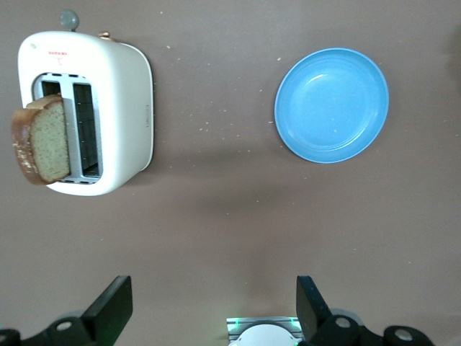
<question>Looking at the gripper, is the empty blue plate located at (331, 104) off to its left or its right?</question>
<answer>right</answer>
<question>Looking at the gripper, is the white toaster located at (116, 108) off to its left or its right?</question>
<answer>left</answer>
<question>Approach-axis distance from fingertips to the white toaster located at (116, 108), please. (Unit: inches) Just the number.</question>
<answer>8.8</answer>
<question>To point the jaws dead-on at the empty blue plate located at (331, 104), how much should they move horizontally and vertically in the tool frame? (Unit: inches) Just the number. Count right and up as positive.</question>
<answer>7.5, 6.4</answer>
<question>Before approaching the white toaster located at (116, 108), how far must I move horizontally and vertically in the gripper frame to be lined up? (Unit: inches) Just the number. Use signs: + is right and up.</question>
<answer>-5.8, 5.3</answer>
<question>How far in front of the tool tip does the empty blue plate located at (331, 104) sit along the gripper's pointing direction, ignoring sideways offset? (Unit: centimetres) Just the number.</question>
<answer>35.8</answer>
